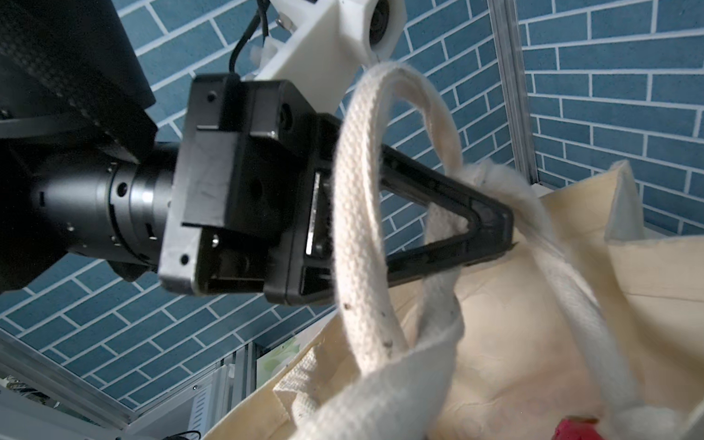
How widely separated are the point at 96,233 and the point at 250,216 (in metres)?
0.074

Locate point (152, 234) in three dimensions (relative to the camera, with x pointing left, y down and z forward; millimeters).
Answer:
(71, 6, 122)

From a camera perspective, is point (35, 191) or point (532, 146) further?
point (532, 146)

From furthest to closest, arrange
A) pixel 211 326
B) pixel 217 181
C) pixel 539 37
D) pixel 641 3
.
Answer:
pixel 211 326
pixel 539 37
pixel 641 3
pixel 217 181

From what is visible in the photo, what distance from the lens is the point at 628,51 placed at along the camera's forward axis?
0.415 m

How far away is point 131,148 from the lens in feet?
0.391

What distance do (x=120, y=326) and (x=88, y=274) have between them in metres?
0.111

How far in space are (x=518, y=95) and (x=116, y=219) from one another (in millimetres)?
715

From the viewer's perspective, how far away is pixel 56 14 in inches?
4.16

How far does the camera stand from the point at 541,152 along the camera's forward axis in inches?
26.16

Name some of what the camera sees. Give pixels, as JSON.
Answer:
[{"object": "looped handle", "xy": [356, 187]}]

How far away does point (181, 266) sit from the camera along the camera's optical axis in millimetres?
93

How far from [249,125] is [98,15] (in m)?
0.063

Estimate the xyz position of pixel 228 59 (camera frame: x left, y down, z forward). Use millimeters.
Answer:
(182, -225, 519)

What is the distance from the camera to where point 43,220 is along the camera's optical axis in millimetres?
137

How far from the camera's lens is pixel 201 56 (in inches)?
20.08

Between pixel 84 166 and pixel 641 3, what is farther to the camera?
pixel 641 3

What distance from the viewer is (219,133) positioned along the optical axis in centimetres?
9.7
